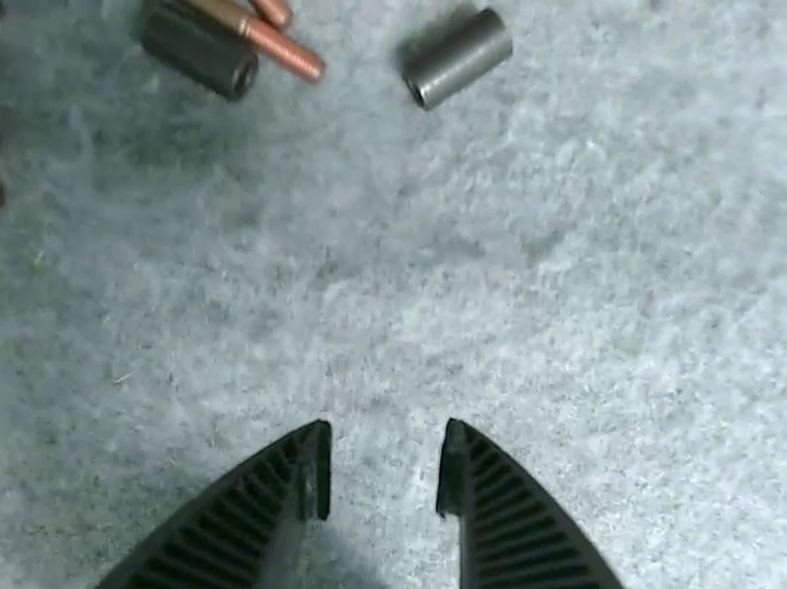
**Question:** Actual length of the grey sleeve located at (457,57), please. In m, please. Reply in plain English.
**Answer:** Lengthwise, the grey sleeve located at (457,57) comes in at around 0.04 m.

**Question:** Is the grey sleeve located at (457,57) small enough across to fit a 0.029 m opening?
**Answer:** yes

